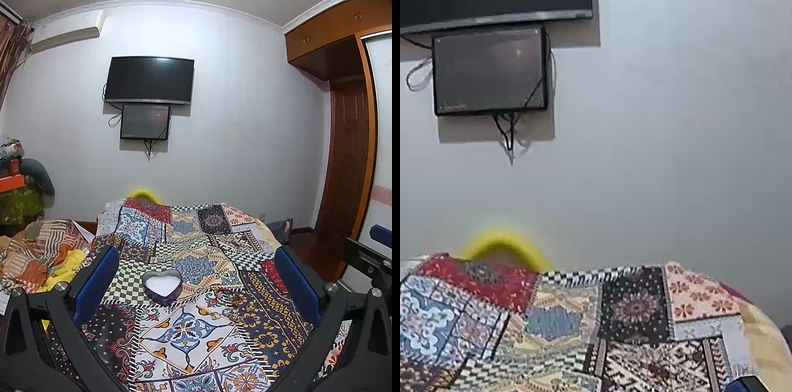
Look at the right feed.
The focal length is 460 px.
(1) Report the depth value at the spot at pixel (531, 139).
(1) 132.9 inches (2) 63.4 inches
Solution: (2) 63.4 inches
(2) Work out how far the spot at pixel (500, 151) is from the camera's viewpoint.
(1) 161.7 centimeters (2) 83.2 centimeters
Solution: (1) 161.7 centimeters
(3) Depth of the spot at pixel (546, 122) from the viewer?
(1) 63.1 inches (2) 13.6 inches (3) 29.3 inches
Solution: (1) 63.1 inches
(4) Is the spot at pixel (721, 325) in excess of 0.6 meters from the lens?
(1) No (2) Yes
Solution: (2) Yes
